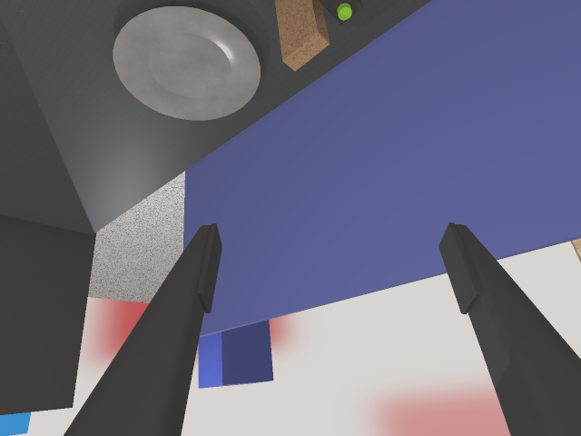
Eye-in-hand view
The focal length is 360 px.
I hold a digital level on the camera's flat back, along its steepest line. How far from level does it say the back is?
65°
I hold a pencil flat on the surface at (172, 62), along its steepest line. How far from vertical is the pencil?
90°
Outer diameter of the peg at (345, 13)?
17 millimetres
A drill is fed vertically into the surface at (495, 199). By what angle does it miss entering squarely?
90°
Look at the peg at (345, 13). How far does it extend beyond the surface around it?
8 millimetres
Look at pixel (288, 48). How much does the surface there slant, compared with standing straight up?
0°
